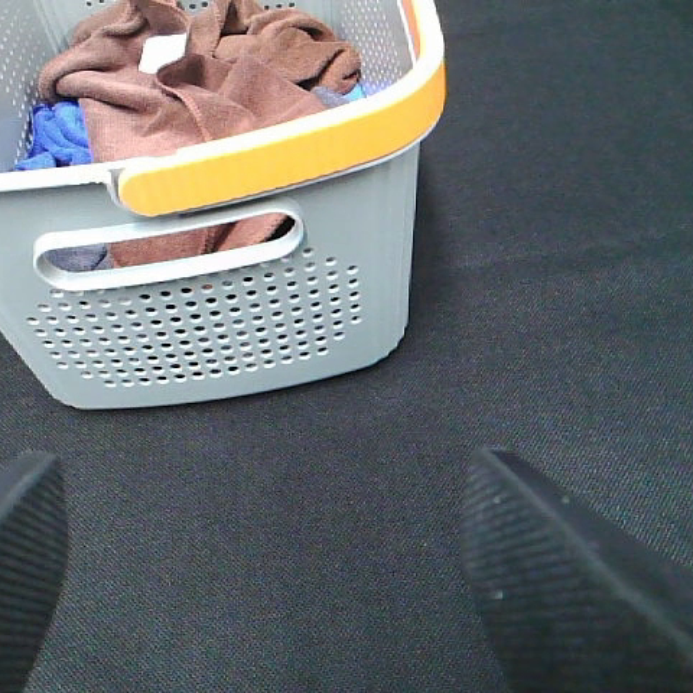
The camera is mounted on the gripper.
In the camera view, is neither 'the gripper is left of the small white tag at pixel (163, 52)' nor 'the small white tag at pixel (163, 52) is right of the gripper' false?
A. yes
B. no
B
As the wrist camera sees it, which direction, right or left, takes the gripper away from contact with the small white tag at pixel (163, 52)?
A. left
B. right
B
